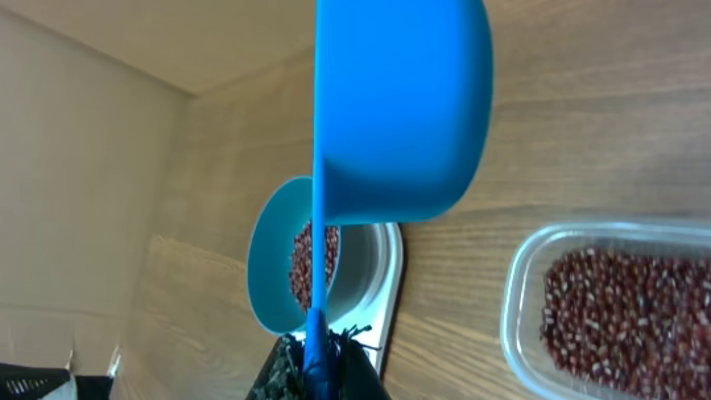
Operator: Depth of the point at (118, 73) from the viewer?
A: 384.4 cm
B: 756.2 cm
C: 99.4 cm
D: 195.4 cm
Robot: C
Operator: What's the distance to the point at (36, 388) from the camera position?
A: 42.5 cm
B: 128.1 cm
C: 73.8 cm
D: 24.5 cm
Robot: A
Operator: The point at (566, 334) to the point at (437, 308), how far?
A: 14.1 cm
B: 23.8 cm
Robot: A
Operator: depth from camera for the point at (69, 266)
A: 399.5 cm
B: 96.9 cm
C: 196.8 cm
D: 47.7 cm
Robot: B
Operator: Say which is nearer to the lens: the point at (166, 363) or the point at (583, 100).
A: the point at (583, 100)
B: the point at (166, 363)
Robot: A
Operator: Is distance camera to the point at (437, 308) smaller than 80 cm?
A: Yes
B: No
Robot: A
Operator: I need to know: is the point at (566, 334) over 40 cm from the camera?
A: Yes
B: No
Robot: B
